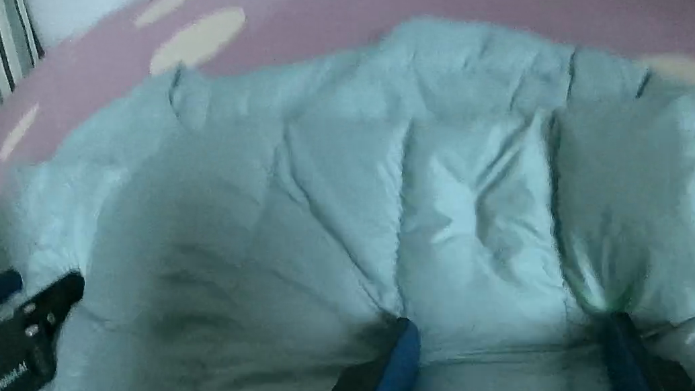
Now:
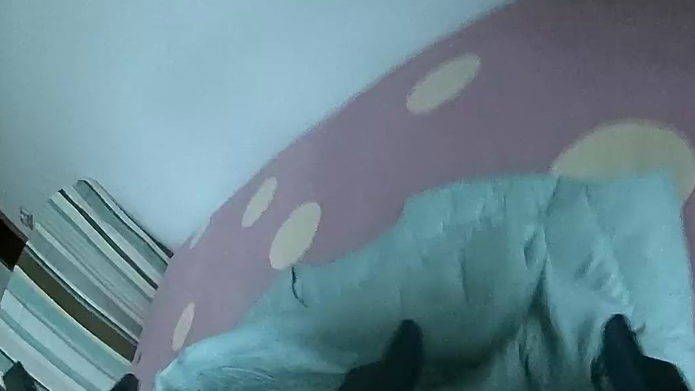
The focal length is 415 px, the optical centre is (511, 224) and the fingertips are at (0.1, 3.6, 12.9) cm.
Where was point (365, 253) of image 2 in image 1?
[302, 68]
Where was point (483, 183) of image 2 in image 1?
[529, 36]
